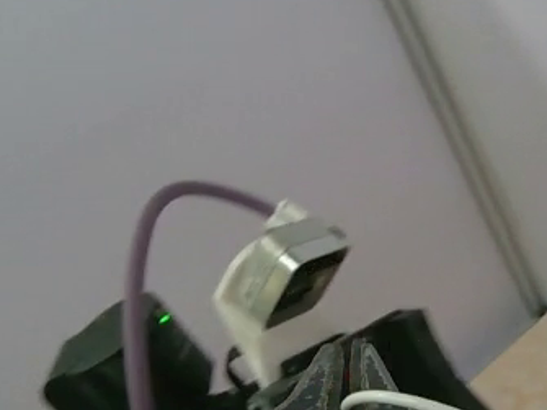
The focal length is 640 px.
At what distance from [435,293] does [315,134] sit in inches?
11.97

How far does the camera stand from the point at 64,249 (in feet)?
2.44

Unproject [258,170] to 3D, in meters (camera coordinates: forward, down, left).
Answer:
(0.800, -0.040, 0.016)

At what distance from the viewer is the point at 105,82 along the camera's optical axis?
2.379 feet

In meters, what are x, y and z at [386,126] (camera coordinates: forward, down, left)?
(0.843, -0.102, -0.149)

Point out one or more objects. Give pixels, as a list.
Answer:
- thin white wire (435, 407)

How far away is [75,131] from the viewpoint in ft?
2.38

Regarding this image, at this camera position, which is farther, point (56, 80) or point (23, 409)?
point (23, 409)

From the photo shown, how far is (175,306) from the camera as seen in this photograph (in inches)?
31.43

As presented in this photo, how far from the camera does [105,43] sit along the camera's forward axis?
71.8 centimetres

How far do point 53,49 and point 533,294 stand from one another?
2.451 ft

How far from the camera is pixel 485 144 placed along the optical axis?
85.6cm

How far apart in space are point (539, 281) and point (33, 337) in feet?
2.33

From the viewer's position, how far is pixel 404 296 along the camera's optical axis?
904 millimetres

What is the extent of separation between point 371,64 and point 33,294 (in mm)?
483

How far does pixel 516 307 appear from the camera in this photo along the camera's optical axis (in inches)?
38.59

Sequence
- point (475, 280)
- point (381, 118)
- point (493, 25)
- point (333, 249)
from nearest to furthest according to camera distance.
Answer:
point (333, 249), point (493, 25), point (381, 118), point (475, 280)

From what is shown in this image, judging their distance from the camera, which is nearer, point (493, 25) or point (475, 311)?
point (493, 25)
